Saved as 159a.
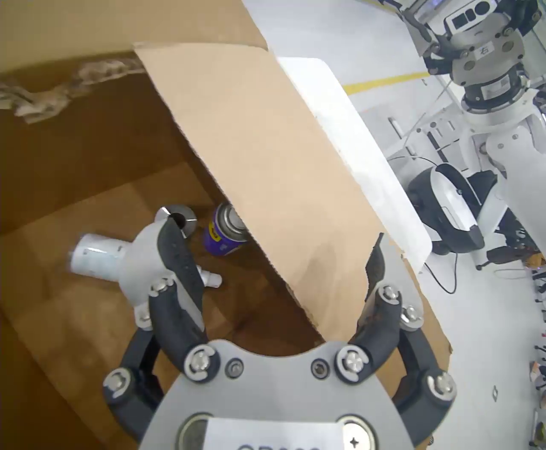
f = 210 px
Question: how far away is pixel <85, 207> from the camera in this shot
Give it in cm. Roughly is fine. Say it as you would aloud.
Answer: twenty-one centimetres

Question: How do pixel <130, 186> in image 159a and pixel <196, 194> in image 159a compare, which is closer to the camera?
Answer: pixel <130, 186> in image 159a

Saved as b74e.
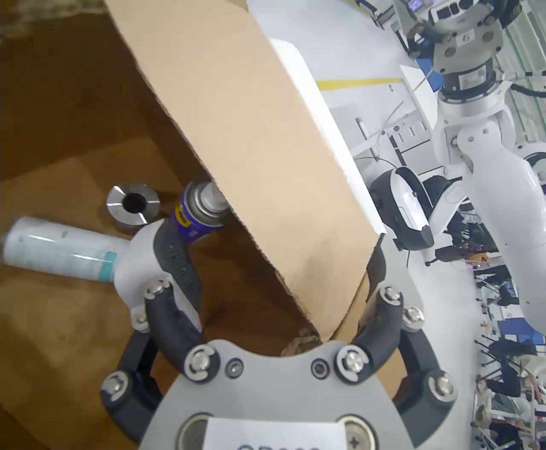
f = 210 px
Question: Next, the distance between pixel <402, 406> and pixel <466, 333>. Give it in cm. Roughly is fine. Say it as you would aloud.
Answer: three hundred eighty-five centimetres

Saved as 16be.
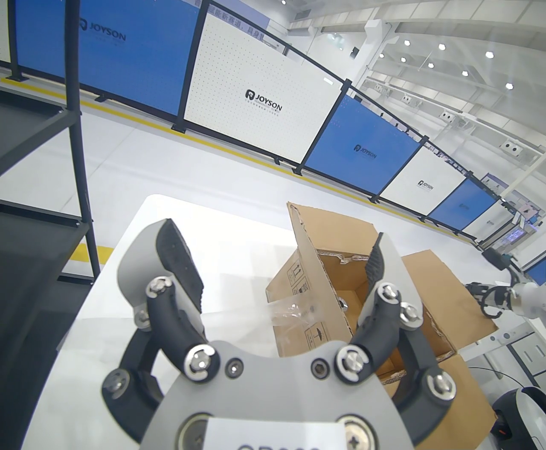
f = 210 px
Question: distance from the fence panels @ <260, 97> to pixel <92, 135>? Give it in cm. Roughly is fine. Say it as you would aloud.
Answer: one hundred fifty-two centimetres

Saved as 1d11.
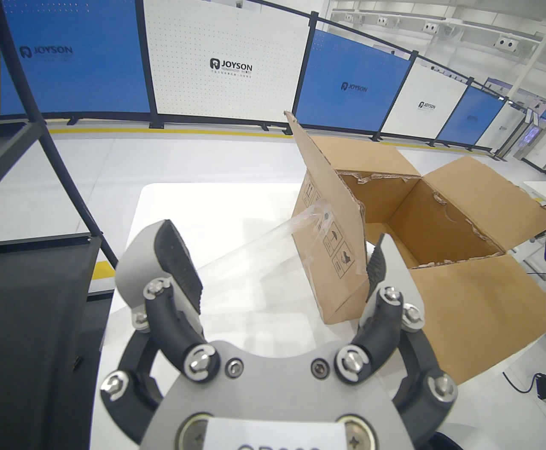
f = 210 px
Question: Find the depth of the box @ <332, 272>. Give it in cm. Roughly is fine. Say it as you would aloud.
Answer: thirty-one centimetres

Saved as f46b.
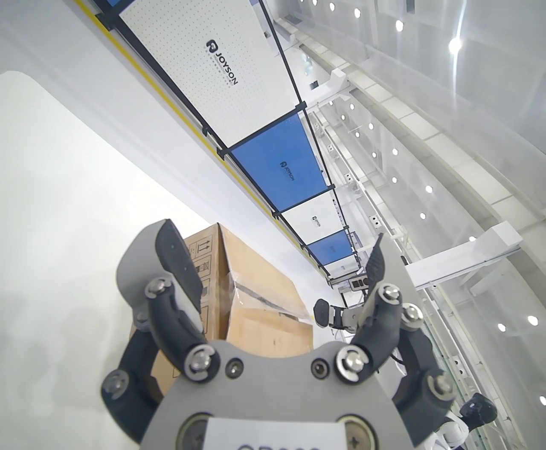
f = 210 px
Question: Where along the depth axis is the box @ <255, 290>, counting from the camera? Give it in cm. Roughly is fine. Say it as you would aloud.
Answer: thirty-five centimetres

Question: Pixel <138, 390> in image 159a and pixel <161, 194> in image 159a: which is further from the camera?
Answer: pixel <161, 194> in image 159a

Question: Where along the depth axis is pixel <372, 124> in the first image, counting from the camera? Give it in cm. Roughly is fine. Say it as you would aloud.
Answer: one hundred eighty-nine centimetres

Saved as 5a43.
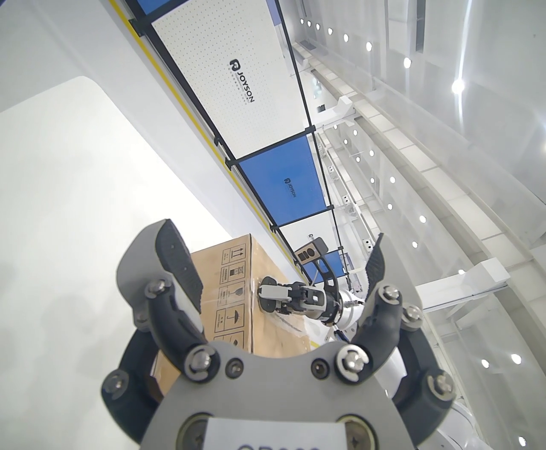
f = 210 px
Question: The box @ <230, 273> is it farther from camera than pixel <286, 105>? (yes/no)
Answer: no

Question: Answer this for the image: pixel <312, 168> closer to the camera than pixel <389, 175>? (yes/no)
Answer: yes

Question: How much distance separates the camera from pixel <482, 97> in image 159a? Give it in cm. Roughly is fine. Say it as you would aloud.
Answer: twenty-two centimetres

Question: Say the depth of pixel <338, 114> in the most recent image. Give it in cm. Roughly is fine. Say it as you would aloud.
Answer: six hundred fifty centimetres

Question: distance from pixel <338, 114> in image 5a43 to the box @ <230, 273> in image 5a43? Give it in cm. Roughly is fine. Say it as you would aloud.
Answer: seven hundred forty-eight centimetres

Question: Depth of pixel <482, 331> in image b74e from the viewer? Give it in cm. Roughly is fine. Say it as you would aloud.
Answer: two hundred ninety-two centimetres

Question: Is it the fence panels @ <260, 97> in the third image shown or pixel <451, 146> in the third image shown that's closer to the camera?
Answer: the fence panels @ <260, 97> in the third image shown

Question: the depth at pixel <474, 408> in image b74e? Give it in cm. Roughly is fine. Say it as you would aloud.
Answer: two hundred twenty-three centimetres

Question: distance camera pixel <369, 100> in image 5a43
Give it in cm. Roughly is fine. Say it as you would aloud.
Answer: six hundred fifty-three centimetres

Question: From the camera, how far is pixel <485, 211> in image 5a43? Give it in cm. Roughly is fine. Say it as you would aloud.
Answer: four hundred thirty-one centimetres

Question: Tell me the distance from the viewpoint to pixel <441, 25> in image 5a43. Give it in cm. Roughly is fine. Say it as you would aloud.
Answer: three hundred seventy-five centimetres

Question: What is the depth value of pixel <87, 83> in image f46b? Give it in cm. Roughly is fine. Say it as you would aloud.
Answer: one hundred thirteen centimetres

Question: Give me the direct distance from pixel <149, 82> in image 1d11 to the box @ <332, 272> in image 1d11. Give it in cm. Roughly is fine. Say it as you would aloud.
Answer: two hundred thirty-seven centimetres

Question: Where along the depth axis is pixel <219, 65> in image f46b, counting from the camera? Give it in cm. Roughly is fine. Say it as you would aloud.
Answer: one hundred seventy-nine centimetres

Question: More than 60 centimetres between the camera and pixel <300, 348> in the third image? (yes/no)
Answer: no

